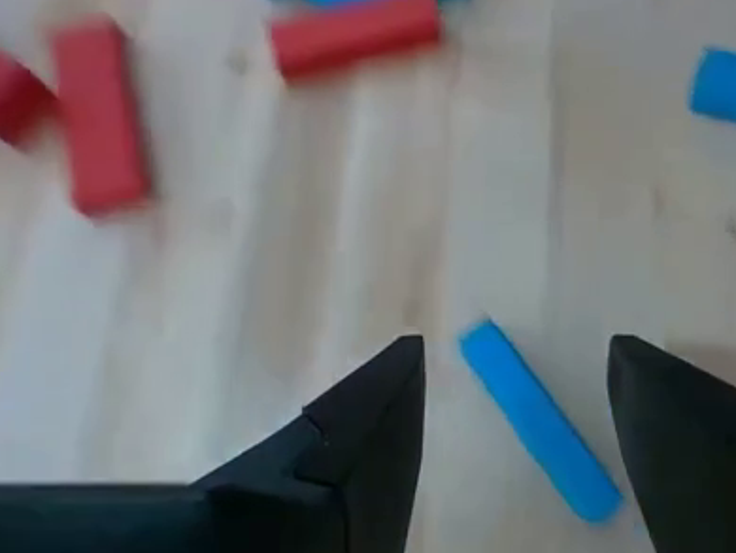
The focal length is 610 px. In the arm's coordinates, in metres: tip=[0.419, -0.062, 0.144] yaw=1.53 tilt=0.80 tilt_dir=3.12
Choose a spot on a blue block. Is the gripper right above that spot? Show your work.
Blue block: pixel (555, 446)
Going straight down, the gripper lands at: (493, 467)
Gap right in the picture ~ 0.021 m
Gap up in the picture ~ 0.003 m
Picture right, in the arm's axes = (cos(yaw), sin(yaw)) = (cos(1.53), sin(1.53)) = (0.041, 0.999)
Picture up, in the arm's axes = (-sin(yaw), cos(yaw)) = (-0.999, 0.041)
Move = gap right * picture right + gap up * picture up = 0.021 * (0.041, 0.999) + 0.003 * (-0.999, 0.041) = (-0.002, 0.021) m
New position = tip + move = (0.419, -0.062) + (-0.002, 0.021) = (0.417, -0.041) m
Distance to move = sqrt((-0.002)**2 + 0.021**2) = 0.021 m
Lined up (within 0.02 m)? 0.021 >= 0.02, so no
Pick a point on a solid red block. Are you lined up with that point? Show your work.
Solid red block: pixel (110, 185)
Going straight down, the gripper lands at: (493, 467)
Gap right in the picture ~ -0.154 m
Gap up in the picture ~ 0.106 m
Picture right, in the arm's axes = (cos(yaw), sin(yaw)) = (cos(1.53), sin(1.53)) = (0.041, 0.999)
Picture up, in the arm's axes = (-sin(yaw), cos(yaw)) = (-0.999, 0.041)
Move = gap right * picture right + gap up * picture up = -0.154 * (0.041, 0.999) + 0.106 * (-0.999, 0.041) = (-0.112, -0.150) m
New position = tip + move = (0.419, -0.062) + (-0.112, -0.150) = (0.307, -0.212) m
Distance to move = sqrt((-0.112)**2 + (-0.150)**2) = 0.187 m
Lined up (within 0.02 m)? 0.187 >= 0.02, so no
